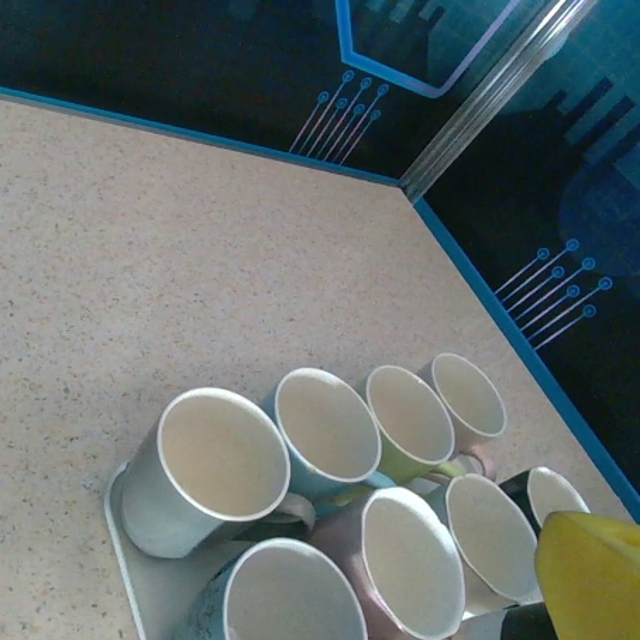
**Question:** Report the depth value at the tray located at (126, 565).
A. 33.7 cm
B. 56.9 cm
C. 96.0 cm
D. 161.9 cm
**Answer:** A

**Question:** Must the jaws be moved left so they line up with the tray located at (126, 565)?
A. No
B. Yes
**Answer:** B

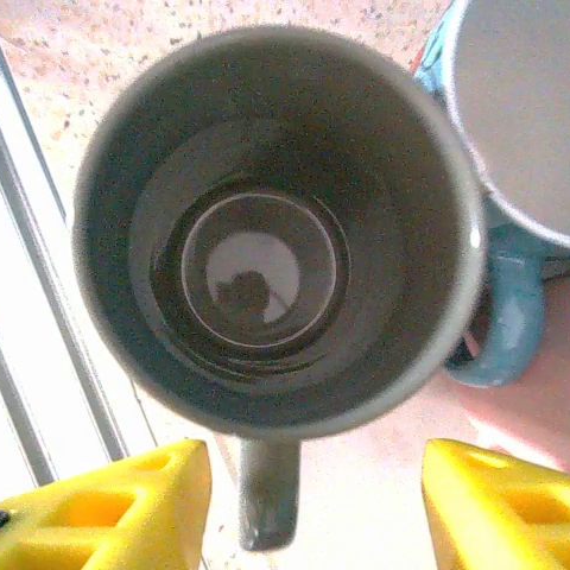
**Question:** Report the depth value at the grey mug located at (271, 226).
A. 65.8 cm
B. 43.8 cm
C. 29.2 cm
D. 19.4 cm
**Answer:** D

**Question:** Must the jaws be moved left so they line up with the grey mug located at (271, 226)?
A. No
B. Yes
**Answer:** B

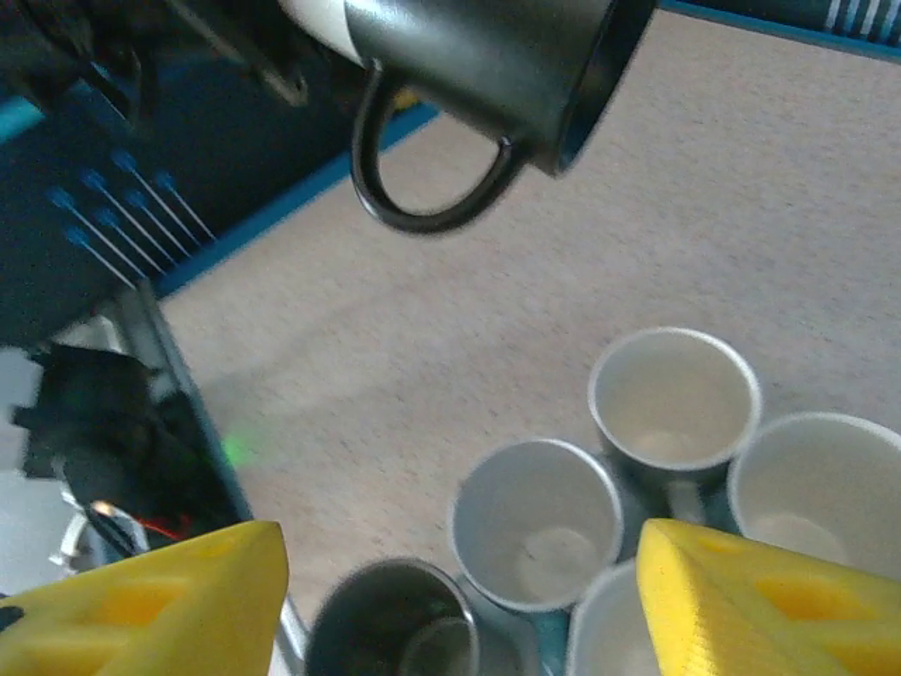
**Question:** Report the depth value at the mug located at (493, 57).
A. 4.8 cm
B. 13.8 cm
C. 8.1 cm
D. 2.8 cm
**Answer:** B

